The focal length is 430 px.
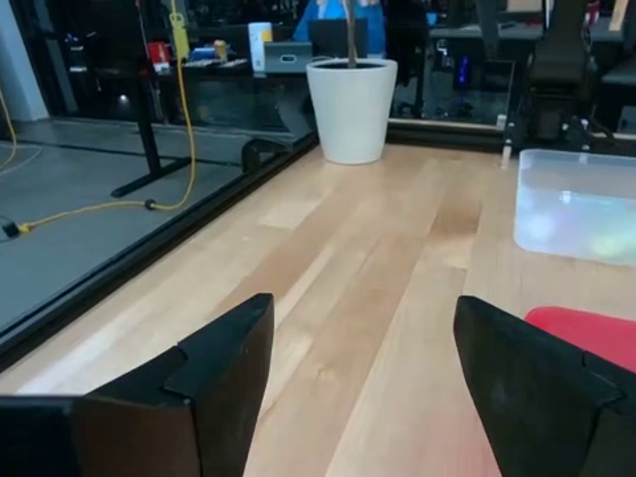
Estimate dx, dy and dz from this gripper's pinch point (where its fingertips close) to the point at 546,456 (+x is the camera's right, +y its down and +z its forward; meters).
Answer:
(0.024, 0.015, -0.041)

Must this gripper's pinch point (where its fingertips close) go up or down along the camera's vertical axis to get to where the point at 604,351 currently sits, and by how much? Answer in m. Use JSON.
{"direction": "down", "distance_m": 0.044}

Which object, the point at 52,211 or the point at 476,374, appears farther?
the point at 52,211

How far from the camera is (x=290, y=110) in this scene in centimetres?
198.8

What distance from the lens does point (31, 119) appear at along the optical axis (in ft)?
13.19

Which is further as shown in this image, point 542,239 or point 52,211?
point 52,211

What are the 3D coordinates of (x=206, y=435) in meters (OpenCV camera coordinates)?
(-0.017, 0.030, 0.064)

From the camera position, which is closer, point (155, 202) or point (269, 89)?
point (269, 89)

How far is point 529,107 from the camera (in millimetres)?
642

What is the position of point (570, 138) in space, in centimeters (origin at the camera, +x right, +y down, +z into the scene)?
(38.5, -15.3, 64.1)

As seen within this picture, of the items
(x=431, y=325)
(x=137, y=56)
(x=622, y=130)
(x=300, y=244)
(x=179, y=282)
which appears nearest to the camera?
(x=431, y=325)

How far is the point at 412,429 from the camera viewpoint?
0.25 meters

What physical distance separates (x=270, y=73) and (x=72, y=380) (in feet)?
5.88

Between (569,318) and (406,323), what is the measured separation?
0.404ft

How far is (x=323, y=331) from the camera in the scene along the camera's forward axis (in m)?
0.33

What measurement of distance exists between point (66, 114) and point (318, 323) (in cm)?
448.2

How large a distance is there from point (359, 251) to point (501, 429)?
1.154 feet

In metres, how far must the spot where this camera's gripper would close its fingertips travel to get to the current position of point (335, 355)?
0.21

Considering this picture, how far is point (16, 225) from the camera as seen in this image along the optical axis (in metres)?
2.27

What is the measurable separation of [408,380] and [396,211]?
263mm

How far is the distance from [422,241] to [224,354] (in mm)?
392

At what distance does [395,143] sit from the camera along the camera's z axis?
75.1cm

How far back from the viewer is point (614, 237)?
0.38m

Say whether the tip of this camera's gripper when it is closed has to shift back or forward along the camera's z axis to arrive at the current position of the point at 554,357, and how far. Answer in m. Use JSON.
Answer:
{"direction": "back", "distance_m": 0.038}

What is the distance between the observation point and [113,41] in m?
2.20

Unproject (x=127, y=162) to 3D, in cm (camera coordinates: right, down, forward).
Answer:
(-137.3, -55.0, 312.9)

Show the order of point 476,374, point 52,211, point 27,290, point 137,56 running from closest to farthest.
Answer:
point 476,374, point 27,290, point 137,56, point 52,211
